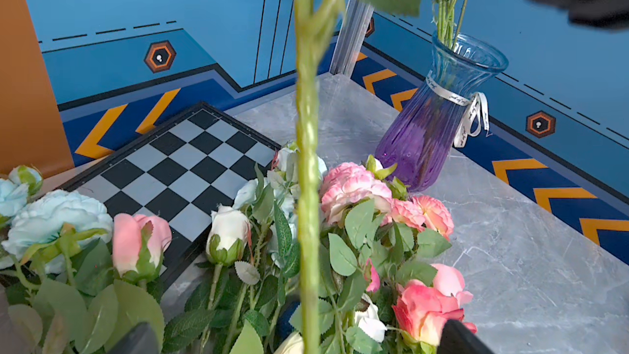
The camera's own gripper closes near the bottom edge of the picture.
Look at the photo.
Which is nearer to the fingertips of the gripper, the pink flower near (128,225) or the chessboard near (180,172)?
The pink flower
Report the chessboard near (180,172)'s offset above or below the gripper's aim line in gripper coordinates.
Down by 0.123 m
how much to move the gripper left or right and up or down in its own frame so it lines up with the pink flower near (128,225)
Left by 0.157 m, then down by 0.105 m
